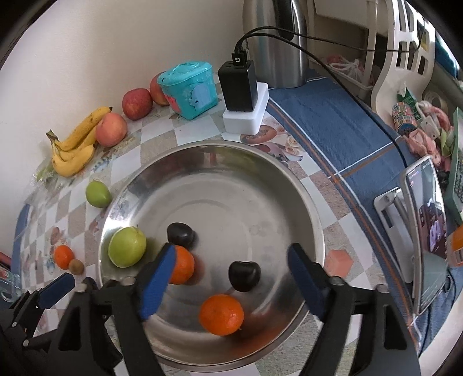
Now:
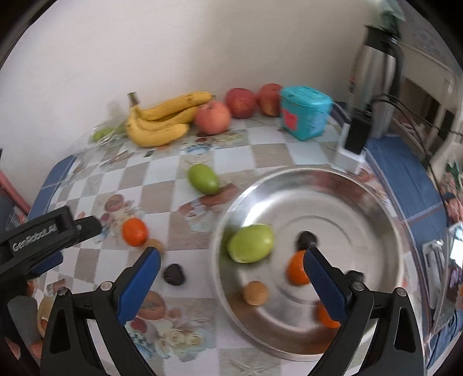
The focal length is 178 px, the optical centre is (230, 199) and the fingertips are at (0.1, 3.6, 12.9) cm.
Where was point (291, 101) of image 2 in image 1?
[163, 85]
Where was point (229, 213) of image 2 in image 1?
[106, 223]
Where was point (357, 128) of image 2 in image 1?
[228, 82]
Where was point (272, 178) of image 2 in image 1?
[138, 175]
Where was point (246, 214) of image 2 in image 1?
[127, 218]
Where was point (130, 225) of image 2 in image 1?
[58, 252]
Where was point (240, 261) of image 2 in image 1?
[121, 267]
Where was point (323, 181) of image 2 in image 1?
[197, 158]
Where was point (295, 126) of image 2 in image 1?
[179, 108]
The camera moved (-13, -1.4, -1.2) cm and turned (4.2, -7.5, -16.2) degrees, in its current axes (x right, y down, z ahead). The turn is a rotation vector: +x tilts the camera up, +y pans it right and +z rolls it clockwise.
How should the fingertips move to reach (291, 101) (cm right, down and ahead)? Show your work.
Match in image 1: (163, 85)
Lens distortion: too large to triangulate
Depth by eye ≈ 26.3 cm
Right of the camera ≈ 10.6 cm
Down from the camera ≈ -17.1 cm
From the fingertips = (right, down, depth) - fingertips = (10.6, -17.1, 26.3) - (0.1, 3.6, 12.9) = (10.5, -20.7, 13.4) cm
Between the fingers? no
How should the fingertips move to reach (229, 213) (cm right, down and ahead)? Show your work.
Match in image 1: (106, 223)
Lens distortion: too large to triangulate
Depth by eye ≈ 20.5 cm
Right of the camera = (x - centre x) × depth / focal length = (229 - 230) × 20.5 / 178 = -0.1 cm
Down from the camera = (y - centre y) × depth / focal length = (213 - 199) × 20.5 / 178 = 1.6 cm
From the fingertips = (right, down, depth) - fingertips = (-0.1, 1.6, 20.5) - (0.1, 3.6, 12.9) = (-0.2, -2.0, 7.6) cm
Between the fingers? no
